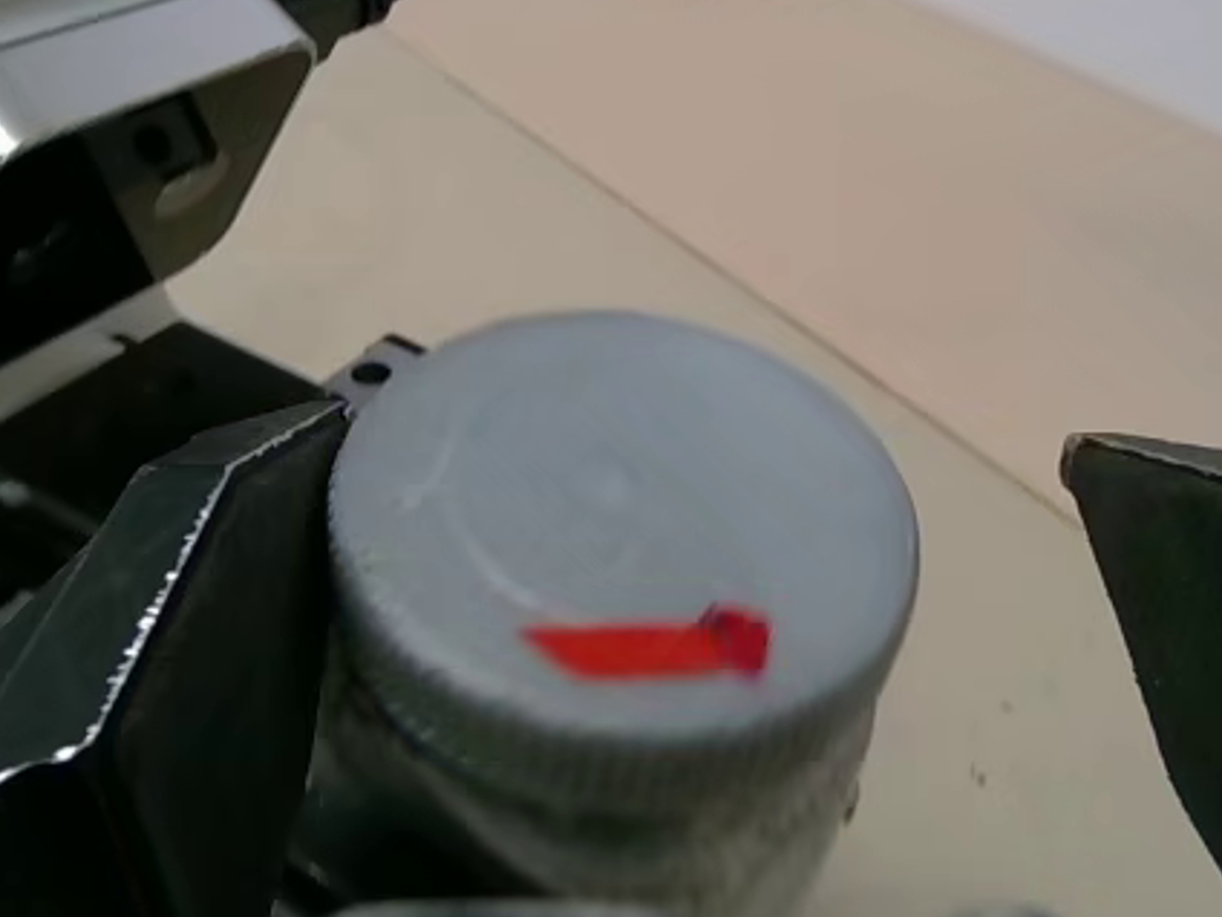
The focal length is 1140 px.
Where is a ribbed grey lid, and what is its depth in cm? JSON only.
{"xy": [583, 468], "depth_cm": 8.9}
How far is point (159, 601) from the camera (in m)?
0.06
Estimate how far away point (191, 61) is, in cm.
10.6
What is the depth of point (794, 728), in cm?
7.4
